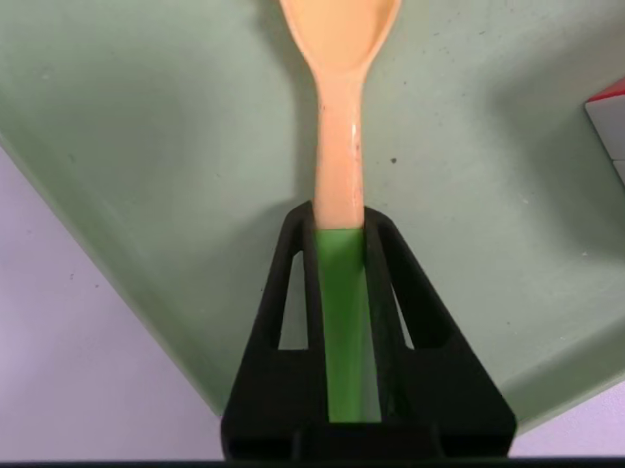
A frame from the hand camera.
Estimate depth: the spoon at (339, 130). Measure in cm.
11.2 centimeters
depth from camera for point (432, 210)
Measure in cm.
12.6 centimeters
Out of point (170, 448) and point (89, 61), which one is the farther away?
Point (170, 448)
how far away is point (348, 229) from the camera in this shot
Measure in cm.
11.3 centimeters
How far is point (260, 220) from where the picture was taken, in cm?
12.5 centimeters
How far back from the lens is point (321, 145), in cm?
11.4 centimeters
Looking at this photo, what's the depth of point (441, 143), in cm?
12.2 centimeters
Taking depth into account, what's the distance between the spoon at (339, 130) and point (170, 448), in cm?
11.9 centimeters
